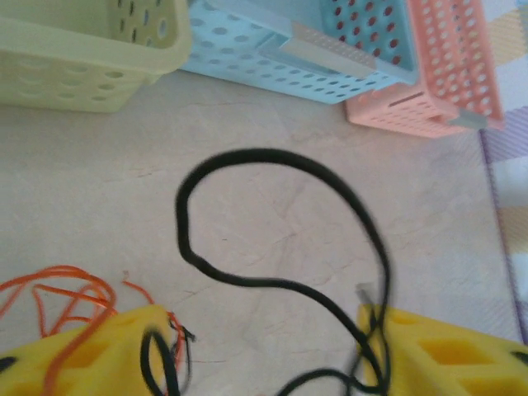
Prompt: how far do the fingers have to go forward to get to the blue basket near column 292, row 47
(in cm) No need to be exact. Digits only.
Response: 13

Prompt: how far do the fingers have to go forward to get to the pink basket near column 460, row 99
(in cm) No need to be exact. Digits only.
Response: 36

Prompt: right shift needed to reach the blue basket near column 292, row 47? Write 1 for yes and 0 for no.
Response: 1

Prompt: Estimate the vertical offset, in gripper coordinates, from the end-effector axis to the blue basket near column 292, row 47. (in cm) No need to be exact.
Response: up by 7

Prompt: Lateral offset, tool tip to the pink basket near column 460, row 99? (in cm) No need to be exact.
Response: right by 26

